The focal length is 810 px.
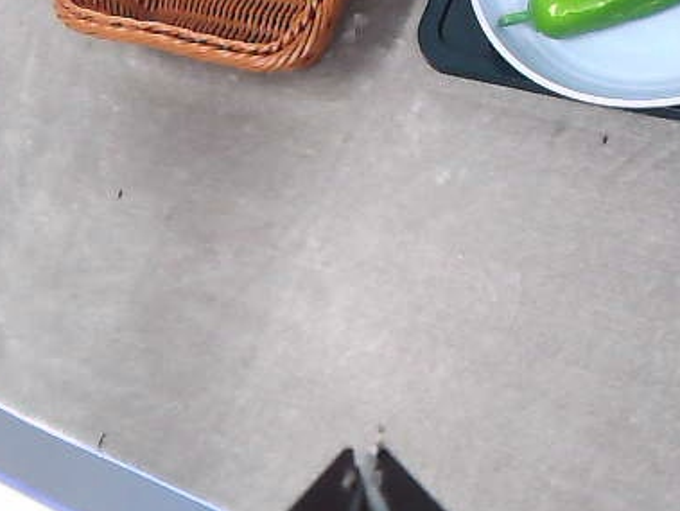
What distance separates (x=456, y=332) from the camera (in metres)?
0.42

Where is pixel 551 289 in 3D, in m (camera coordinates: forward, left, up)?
(0.406, -0.107, -0.017)

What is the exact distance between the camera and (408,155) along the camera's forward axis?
462 mm

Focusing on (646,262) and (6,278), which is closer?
(646,262)

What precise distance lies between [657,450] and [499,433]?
73 mm

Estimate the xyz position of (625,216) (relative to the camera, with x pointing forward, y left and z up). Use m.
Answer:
(0.405, -0.143, 0.020)

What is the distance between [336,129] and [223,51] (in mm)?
78

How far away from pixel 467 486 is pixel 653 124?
207 mm

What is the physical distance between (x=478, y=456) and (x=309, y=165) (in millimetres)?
198

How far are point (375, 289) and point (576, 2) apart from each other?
0.584ft

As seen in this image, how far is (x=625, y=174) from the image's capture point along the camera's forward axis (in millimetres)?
412

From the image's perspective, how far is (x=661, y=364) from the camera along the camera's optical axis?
37.5cm

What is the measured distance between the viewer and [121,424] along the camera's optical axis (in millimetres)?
477

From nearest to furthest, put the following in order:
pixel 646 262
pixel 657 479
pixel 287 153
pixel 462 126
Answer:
pixel 657 479
pixel 646 262
pixel 462 126
pixel 287 153

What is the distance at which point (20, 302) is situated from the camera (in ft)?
1.75

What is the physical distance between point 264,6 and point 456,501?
0.33 meters

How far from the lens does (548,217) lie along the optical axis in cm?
41.9

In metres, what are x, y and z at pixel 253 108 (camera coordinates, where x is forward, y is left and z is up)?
(0.512, 0.053, 0.091)

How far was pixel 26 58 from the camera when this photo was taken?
1.980ft

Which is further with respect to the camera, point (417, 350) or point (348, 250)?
point (348, 250)

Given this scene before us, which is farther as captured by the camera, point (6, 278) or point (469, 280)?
point (6, 278)

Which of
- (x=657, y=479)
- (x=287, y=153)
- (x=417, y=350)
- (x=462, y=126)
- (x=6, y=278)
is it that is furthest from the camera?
(x=6, y=278)

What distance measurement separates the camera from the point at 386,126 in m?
0.47
